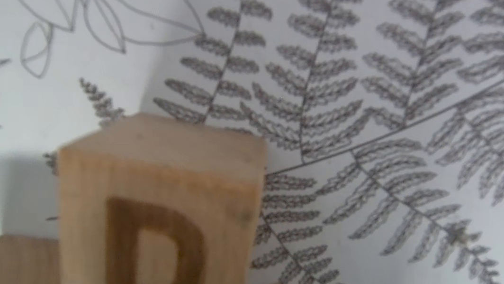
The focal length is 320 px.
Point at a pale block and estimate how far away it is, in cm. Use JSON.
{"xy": [162, 182], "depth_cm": 4.6}
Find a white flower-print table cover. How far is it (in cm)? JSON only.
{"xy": [462, 53], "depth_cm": 6.8}
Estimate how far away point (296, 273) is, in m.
0.086
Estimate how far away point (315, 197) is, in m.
0.079
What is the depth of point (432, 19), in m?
0.066
